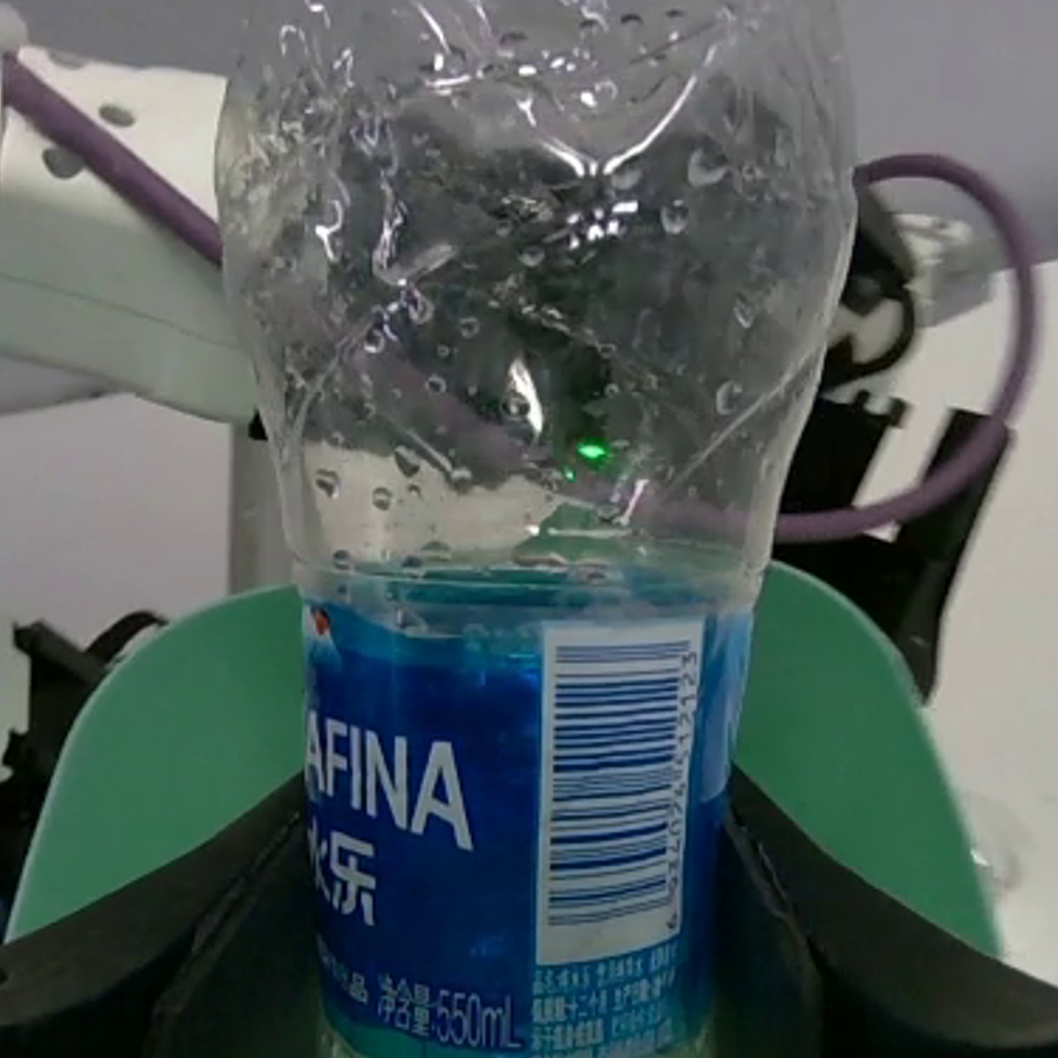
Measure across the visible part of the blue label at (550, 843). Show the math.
Actual size ≈ 3.9 cm
Opposite edges: (310, 835), (716, 849)
Size in pixels = √((716 - 310)² + (849 - 835)²) = 406 px
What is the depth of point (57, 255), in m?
0.230
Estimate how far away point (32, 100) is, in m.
0.217
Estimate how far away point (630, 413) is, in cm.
9.8
